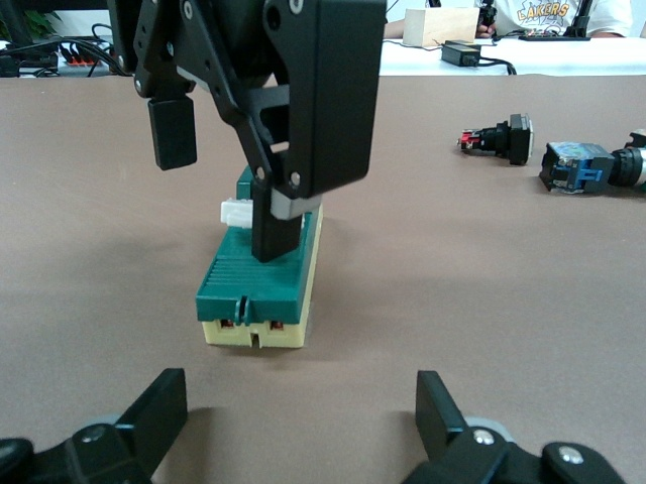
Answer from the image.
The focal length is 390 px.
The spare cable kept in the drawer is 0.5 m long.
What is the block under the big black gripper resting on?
It is resting on a brown tabletop.
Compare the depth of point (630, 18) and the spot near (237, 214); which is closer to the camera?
the spot near (237, 214)
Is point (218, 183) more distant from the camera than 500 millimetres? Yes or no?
no
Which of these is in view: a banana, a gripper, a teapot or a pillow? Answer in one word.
Gripper
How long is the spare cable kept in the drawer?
The spare cable is 0.5 m long.
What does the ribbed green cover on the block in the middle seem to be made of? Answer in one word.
Plastic
